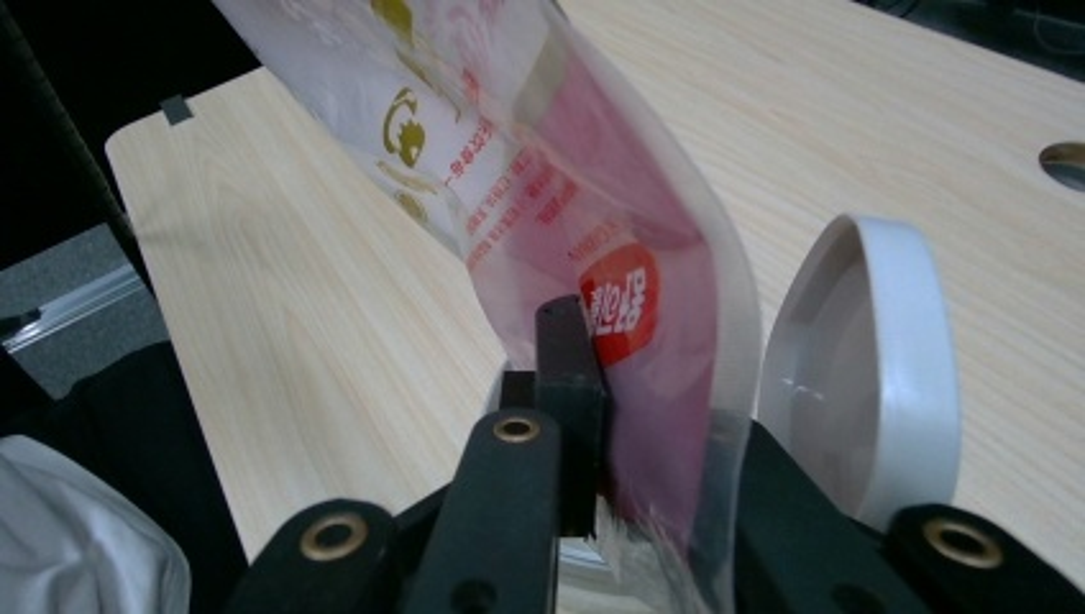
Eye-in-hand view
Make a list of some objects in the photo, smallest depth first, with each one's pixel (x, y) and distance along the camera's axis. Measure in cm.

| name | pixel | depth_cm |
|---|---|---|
| white round lid | [907, 241] | 10.6 |
| gray cloth | [70, 541] | 31.2 |

